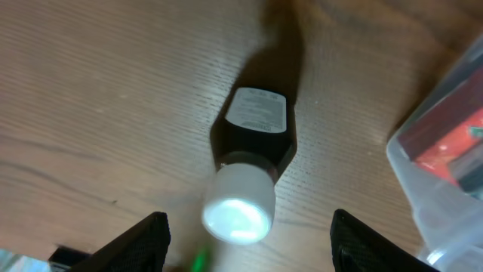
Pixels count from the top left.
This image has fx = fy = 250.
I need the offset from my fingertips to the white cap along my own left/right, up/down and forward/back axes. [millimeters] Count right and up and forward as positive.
[-1, +7, +1]
